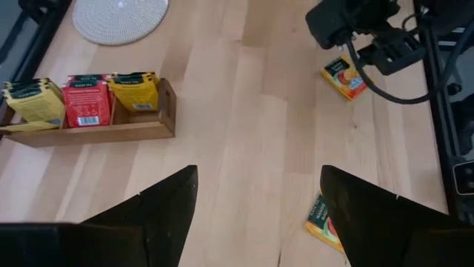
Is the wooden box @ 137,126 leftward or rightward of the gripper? left
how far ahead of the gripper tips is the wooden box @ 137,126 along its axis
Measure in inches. 9.4
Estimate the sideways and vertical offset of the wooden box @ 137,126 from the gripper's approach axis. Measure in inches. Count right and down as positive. (-6.3, 2.1)
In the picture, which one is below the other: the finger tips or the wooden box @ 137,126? the finger tips
